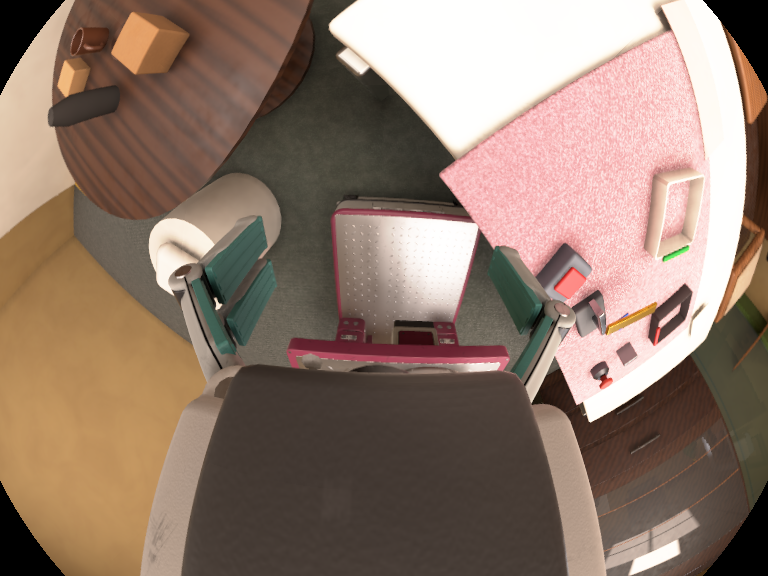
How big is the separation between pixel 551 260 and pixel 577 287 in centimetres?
5.9

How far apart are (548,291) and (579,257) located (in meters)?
0.070

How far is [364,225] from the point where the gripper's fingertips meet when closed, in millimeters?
765

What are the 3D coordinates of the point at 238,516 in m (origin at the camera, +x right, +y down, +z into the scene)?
(-0.011, 0.017, 0.012)

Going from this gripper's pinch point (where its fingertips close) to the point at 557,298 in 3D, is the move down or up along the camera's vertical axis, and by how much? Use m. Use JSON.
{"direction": "down", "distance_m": 0.034}

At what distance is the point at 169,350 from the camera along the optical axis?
157.5 cm

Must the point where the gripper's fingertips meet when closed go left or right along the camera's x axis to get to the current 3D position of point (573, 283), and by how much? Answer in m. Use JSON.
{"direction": "right", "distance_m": 0.279}

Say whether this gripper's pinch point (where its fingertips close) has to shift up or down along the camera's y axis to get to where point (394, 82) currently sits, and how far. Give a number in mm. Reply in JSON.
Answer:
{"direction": "up", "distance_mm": 208}

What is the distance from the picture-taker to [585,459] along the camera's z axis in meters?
1.191

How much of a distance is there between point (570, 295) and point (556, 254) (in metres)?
0.067

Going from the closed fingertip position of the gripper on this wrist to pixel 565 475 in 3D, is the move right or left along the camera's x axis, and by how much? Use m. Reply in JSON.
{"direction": "right", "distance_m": 0.033}

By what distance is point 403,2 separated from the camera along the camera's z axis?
15.4 centimetres

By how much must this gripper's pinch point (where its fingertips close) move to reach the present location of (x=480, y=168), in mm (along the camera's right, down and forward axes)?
(113, -121, 132)

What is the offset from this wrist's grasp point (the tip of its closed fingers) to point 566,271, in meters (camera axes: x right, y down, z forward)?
(0.262, -0.006, 0.174)

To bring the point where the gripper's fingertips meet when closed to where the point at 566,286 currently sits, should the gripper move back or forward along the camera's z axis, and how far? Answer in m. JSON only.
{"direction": "forward", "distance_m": 0.181}

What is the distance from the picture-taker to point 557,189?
10.54 inches

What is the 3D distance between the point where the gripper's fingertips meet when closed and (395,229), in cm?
76.7

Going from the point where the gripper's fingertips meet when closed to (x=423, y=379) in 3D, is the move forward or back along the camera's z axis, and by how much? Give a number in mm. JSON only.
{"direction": "back", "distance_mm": 108}

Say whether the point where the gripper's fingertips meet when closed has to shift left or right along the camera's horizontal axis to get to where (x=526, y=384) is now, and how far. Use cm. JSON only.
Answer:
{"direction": "right", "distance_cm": 4.2}

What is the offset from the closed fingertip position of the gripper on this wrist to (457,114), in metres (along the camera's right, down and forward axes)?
(0.085, -0.178, 0.107)
